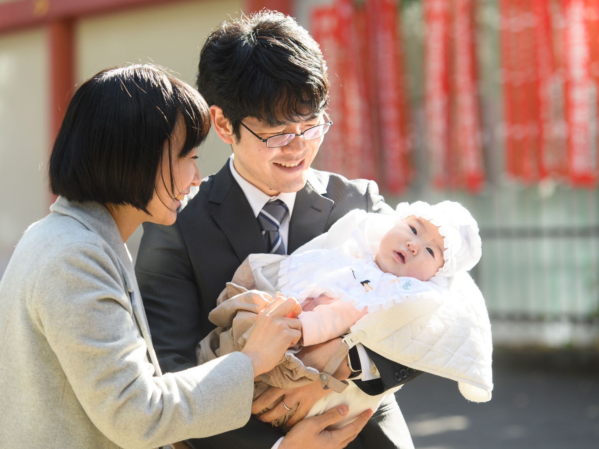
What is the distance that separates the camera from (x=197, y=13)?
7.22m

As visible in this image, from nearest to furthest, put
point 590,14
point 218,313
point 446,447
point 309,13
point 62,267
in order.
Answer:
point 62,267, point 218,313, point 446,447, point 590,14, point 309,13

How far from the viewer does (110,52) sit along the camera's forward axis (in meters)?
7.86

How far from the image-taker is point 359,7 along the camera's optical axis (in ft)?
20.6

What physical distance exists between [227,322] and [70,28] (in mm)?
7322

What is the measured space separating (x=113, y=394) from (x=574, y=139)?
4977 mm

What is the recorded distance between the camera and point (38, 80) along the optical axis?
8.21 m

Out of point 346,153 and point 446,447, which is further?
point 346,153

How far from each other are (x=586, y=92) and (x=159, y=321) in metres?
4.66

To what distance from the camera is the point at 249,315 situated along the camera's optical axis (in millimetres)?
1675

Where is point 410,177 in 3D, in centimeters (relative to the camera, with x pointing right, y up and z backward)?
(108, 46, -618)

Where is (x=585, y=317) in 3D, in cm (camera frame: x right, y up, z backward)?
(263, -85, -583)

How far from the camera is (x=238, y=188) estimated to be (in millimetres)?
1984

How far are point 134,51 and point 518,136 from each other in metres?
4.64

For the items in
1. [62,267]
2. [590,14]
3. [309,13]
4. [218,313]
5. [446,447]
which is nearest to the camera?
[62,267]

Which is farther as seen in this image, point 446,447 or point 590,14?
point 590,14

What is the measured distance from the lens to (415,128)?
20.5 feet

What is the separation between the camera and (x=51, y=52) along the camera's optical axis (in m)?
7.90

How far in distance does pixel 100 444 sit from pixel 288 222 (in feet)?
3.01

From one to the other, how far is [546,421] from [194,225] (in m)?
3.63

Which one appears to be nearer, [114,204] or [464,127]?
[114,204]

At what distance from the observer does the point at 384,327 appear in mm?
1686

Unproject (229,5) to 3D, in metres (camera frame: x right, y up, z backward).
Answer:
(-0.76, 2.40, -6.96)
